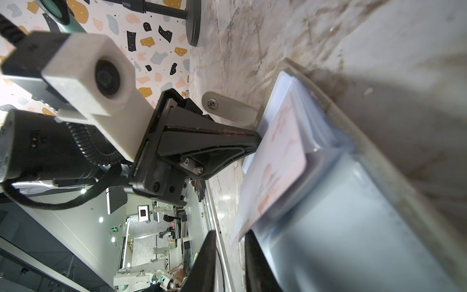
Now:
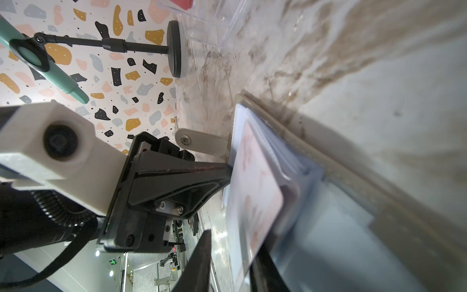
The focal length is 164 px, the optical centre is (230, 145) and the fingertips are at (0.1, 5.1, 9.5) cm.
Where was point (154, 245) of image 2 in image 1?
[174, 196]
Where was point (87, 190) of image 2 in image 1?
[121, 133]
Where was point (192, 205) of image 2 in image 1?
[212, 167]
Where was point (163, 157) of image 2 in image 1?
[193, 115]
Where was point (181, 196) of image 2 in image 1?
[203, 157]
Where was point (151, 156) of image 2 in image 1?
[180, 113]
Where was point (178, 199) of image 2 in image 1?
[200, 159]
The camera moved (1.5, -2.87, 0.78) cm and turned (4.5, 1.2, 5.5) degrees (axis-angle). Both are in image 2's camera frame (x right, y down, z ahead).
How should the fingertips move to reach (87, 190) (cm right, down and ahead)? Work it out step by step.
Match in image 1: (121, 133)
Lens distortion: small, but non-square pixels can throw off triangulation
Depth ≈ 11.9 cm
Right of the camera ≈ -10.4 cm
Down from the camera ≈ 3.1 cm
Offset = (right, down, depth) - fingertips = (-10.4, 3.1, 11.9) - (0.1, 5.1, 9.5) = (-10.5, -2.0, 2.4) cm
Between the fingers? no
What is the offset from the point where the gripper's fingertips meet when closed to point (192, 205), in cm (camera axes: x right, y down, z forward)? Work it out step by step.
Match in image 1: (212, 167)
Lens distortion: small, but non-square pixels can throw off triangulation
Depth ≈ 15.5 cm
Right of the camera ≈ -3.6 cm
Down from the camera ≈ 5.3 cm
Offset = (right, down, depth) - fingertips = (-3.6, 5.3, 15.5) - (0.1, 5.1, 9.5) = (-3.7, 0.2, 6.0) cm
Between the fingers? no
